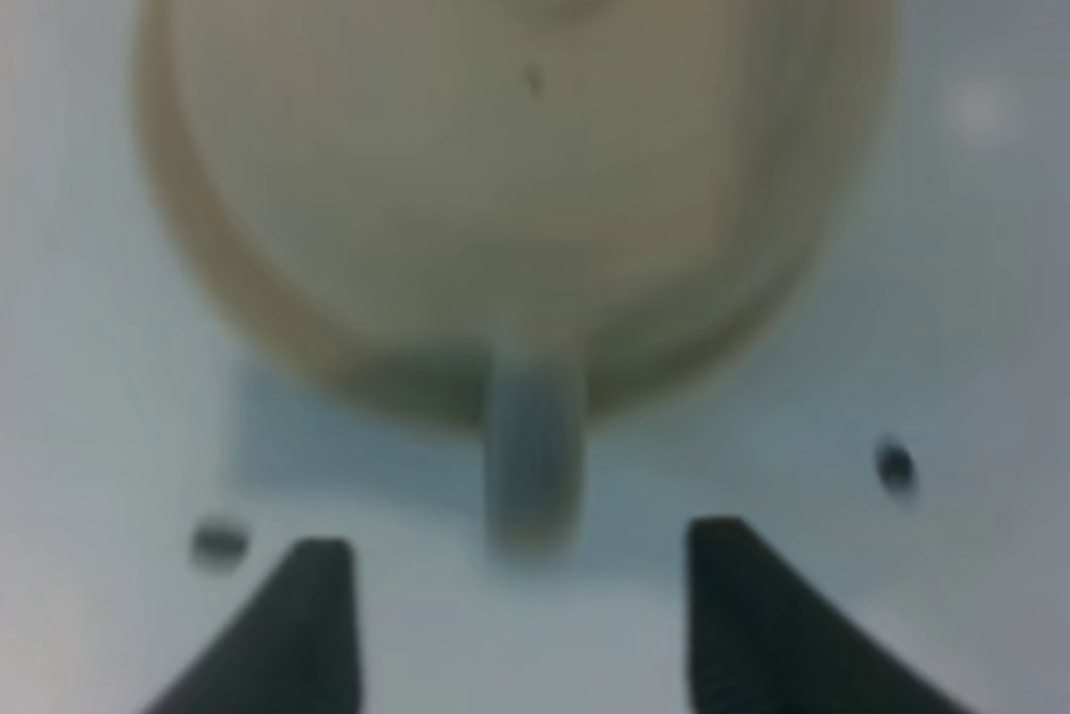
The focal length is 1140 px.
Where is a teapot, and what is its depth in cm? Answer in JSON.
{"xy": [520, 122], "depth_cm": 19.7}
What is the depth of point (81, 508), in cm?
19.2
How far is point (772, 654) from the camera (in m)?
0.089
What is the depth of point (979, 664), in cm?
20.2
